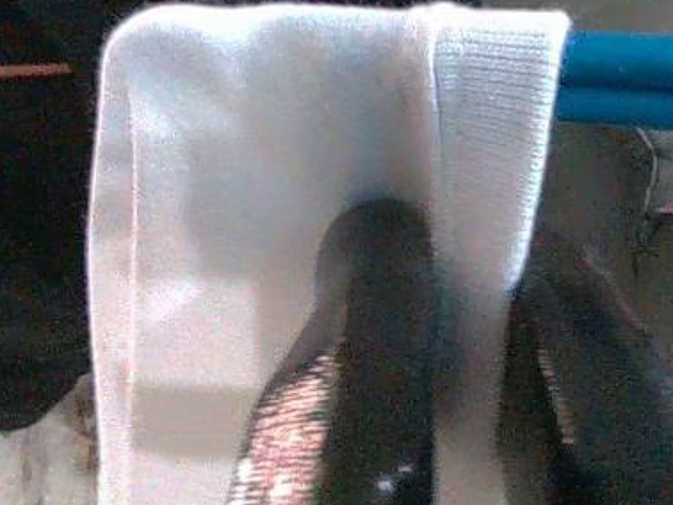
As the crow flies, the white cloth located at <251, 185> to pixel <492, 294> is 4.1 cm.
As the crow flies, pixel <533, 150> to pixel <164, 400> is 7.3 cm.
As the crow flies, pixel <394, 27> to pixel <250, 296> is 4.8 cm.
